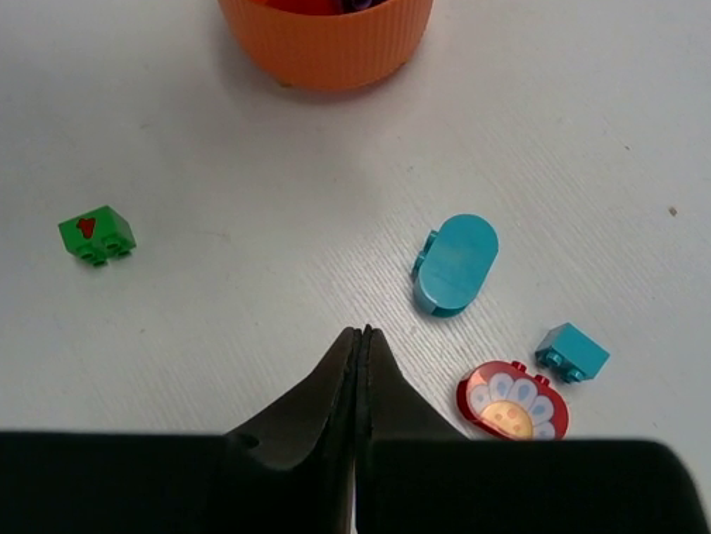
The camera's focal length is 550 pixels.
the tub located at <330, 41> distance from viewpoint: 0.321 m
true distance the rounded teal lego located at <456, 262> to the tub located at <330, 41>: 0.150 m
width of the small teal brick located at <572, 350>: 0.037 m
